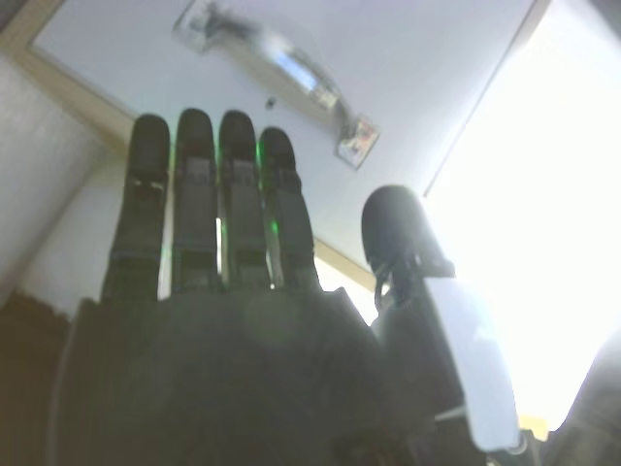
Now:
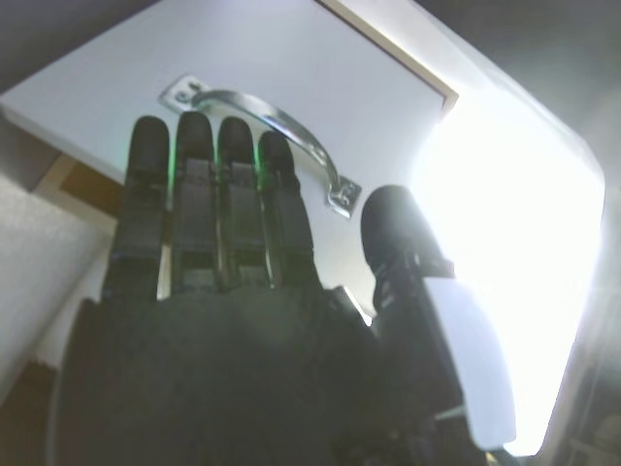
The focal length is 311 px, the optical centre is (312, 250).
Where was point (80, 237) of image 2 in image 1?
[67, 140]
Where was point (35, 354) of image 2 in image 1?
[22, 285]
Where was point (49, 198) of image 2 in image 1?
[10, 56]
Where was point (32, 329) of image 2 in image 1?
[13, 251]
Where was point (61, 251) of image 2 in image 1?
[42, 154]
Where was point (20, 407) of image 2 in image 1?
[14, 340]
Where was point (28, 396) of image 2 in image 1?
[22, 329]
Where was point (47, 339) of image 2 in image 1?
[34, 265]
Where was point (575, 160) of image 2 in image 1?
out of view
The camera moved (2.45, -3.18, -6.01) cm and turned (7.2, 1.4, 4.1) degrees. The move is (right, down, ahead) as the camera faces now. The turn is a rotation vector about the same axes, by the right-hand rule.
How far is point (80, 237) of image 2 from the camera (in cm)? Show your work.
Match in image 1: (67, 140)
Lens distortion: too large to triangulate
Depth ≈ 31.1 cm
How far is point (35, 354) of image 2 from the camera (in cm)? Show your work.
Match in image 1: (22, 285)
Lens distortion: too large to triangulate
Depth ≈ 35.3 cm
